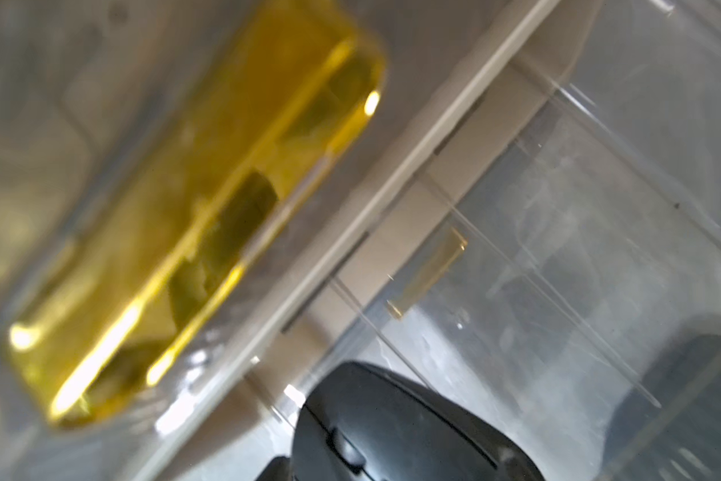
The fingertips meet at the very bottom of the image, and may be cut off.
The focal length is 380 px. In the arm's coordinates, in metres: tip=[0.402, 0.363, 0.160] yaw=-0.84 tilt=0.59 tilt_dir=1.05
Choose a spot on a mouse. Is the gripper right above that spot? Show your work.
Mouse: at (396, 457)
Spot straight below the gripper: (415, 431)
Error right in the picture ≈ -0.006 m
Error up in the picture ≈ -0.008 m
Picture right, in the arm's axes = (cos(yaw), sin(yaw)) = (cos(-0.84), sin(-0.84)) = (0.667, -0.745)
Picture up, in the arm's axes = (-sin(yaw), cos(yaw)) = (0.745, 0.667)
Move = error right · picture right + error up · picture up = -0.006 · (0.667, -0.745) + (-0.008) · (0.745, 0.667) = (-0.010, -0.001) m
Target = tip + move = (0.402, 0.363) + (-0.010, -0.001) = (0.392, 0.362) m
Length of the move = √((-0.010)² + (-0.001)²) = 0.010 m
Lined up (within 0.02 m)? 0.010 < 0.02, so yes
